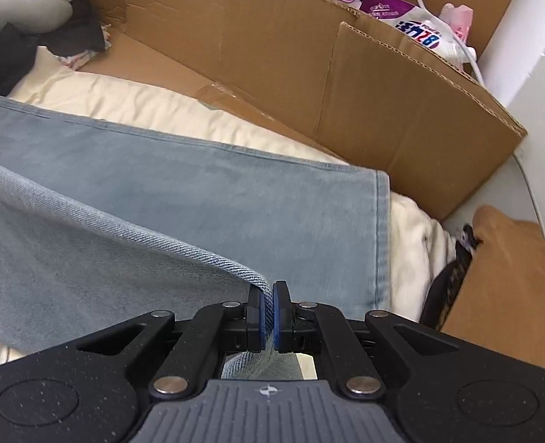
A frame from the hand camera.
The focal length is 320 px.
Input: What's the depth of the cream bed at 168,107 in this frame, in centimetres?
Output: It's about 46.1 centimetres away.
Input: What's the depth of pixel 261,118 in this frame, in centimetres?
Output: It's about 50.2 centimetres away.
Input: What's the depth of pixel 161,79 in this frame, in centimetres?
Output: It's about 53.3 centimetres away.
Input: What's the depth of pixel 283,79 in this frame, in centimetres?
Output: It's about 43.8 centimetres away.
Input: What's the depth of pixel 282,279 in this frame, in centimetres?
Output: It's about 35.3 centimetres away.
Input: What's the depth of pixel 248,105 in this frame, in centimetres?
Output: It's about 51.5 centimetres away.
